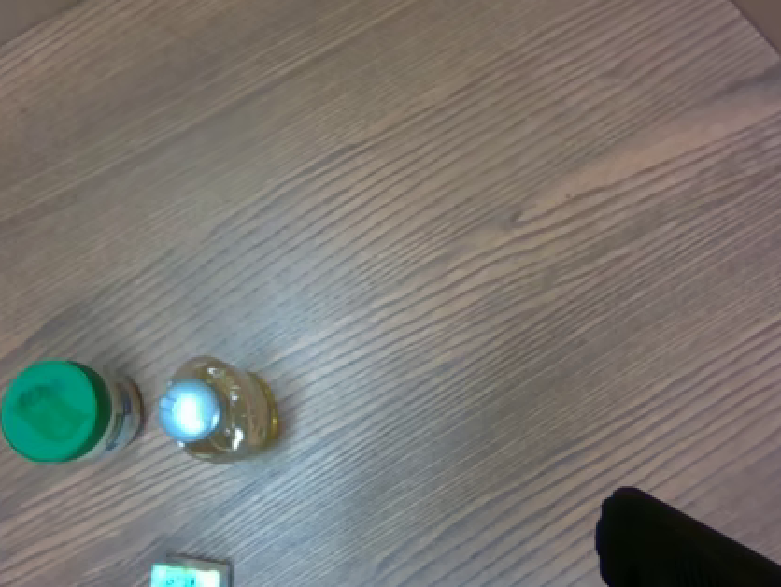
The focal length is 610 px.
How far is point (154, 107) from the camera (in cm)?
51.8
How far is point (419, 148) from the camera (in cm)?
49.1
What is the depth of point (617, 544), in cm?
9.2
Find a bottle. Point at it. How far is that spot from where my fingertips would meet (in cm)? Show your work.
Where the fingertips would meet: at (309, 517), depth ≈ 9.5 cm
Bottle: at (217, 415), depth ≈ 37.1 cm
Ahead = object depth − fingertip depth = 37.1 − 9.5 = 27.6 cm
Right of the fingertips ≈ -5.7 cm
Down from the fingertips ≈ 3.9 cm
Straight-line distance = √(ahead² + right² + down²) = √(27.6² + (-5.7)² + 3.9²) = 28.5 cm
